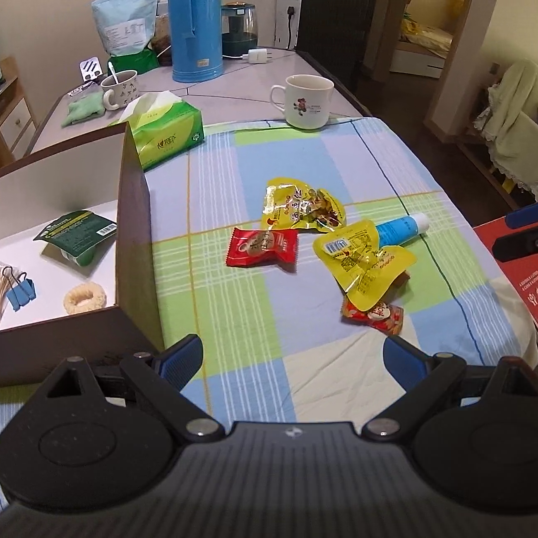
Q: Picture-wise, is the brown box seen at (92, 171) up or down from the yellow snack packet seen at (364, 270)?
[1] down [2] up
A: [2]
Q: Seen from the wrist camera, is moving the red candy packet seen at (251, 247) toward the yellow snack packet seen at (364, 270) a move to the right or to the left?
[1] right [2] left
A: [1]
Q: Which direction, right or left, would a robot push the yellow snack packet seen at (364, 270) to get it to the brown box seen at (92, 171)?
[1] left [2] right
A: [1]
